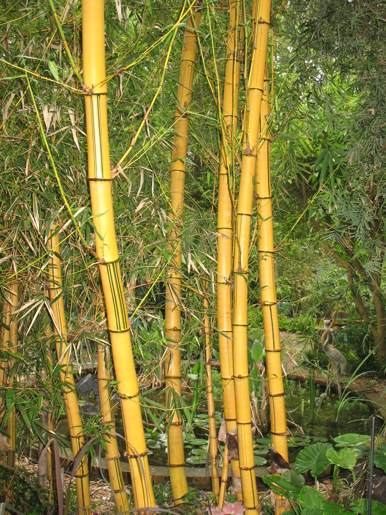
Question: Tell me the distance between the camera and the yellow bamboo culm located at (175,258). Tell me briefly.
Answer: About 2.91 meters.

